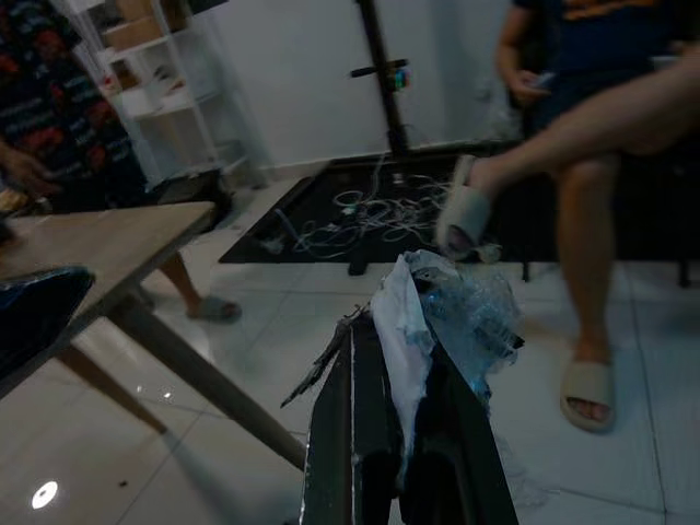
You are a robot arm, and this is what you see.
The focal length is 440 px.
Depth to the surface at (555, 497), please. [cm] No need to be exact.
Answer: About 81 centimeters
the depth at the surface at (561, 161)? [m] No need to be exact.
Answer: About 0.86 meters
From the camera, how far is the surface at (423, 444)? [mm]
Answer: About 68 millimeters
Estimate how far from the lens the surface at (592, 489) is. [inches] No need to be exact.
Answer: About 32 inches
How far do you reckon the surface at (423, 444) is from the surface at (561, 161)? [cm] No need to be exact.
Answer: About 91 centimeters
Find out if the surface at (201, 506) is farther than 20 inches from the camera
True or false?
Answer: True
